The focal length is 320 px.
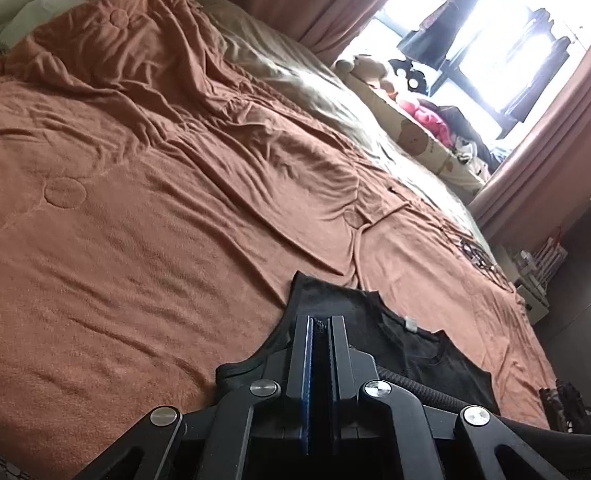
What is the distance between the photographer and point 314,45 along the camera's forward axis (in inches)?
51.70

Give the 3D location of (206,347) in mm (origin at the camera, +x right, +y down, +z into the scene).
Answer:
(-80, 95, 266)

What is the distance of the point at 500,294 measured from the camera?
787mm

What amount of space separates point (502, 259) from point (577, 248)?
583 millimetres

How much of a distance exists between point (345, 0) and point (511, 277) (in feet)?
5.349

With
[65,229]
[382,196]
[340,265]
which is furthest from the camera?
[382,196]

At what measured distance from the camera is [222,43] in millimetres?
813

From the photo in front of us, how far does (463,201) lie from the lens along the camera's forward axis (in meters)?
1.660

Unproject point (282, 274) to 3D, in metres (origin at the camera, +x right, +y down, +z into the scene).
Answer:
(-0.017, 0.044, 0.403)

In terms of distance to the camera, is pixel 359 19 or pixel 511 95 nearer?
pixel 359 19

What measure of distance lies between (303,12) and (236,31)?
45.9 cm

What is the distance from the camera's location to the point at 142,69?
0.498m

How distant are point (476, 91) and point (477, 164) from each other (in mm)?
563

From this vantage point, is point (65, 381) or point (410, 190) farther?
point (410, 190)

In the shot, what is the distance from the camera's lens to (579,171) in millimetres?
1305

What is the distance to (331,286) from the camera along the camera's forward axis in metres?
0.427

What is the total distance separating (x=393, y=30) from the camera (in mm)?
1598

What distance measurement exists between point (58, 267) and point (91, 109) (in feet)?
1.040

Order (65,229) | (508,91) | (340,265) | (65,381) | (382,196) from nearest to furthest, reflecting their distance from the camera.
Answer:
(65,381)
(65,229)
(340,265)
(382,196)
(508,91)

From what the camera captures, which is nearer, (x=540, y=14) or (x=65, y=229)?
(x=65, y=229)

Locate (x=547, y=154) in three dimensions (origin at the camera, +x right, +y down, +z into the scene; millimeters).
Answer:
(1359, -469, 1305)

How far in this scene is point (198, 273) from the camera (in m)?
0.324

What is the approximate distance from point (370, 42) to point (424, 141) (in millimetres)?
754
